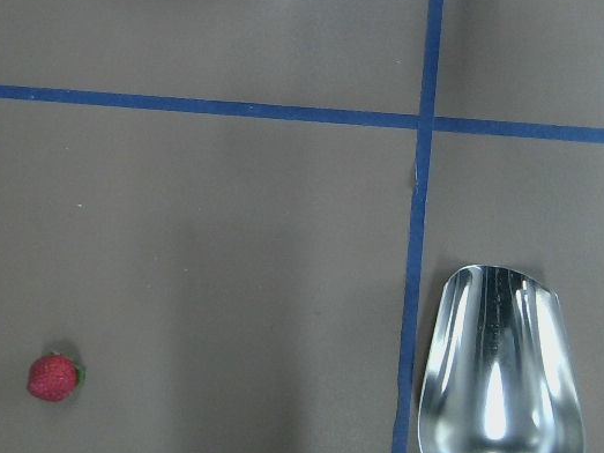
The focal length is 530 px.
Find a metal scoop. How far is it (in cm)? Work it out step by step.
Location: (498, 396)
Opposite edges: (427, 364), (569, 364)
Apparent size = 569 − 427 = 142 px
Real size ≈ 9.0 cm
Distance from the camera = focal length × real size ÷ apparent size = 530 × 9.0 ÷ 142 = 33.6 cm
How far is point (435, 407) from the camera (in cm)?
34.8
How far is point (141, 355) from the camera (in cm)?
37.8
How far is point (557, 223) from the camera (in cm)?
36.0
